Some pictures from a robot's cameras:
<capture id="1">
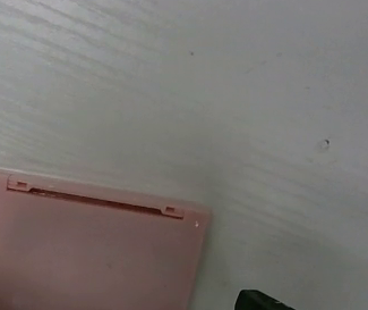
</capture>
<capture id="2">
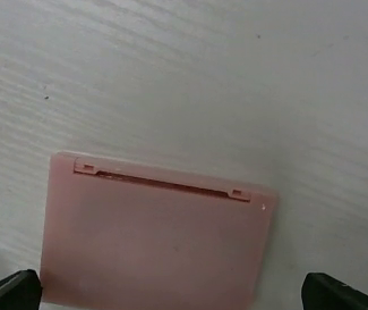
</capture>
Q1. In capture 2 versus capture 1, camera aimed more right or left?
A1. left

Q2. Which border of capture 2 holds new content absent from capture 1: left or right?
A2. left

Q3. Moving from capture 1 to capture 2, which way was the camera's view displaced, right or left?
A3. left

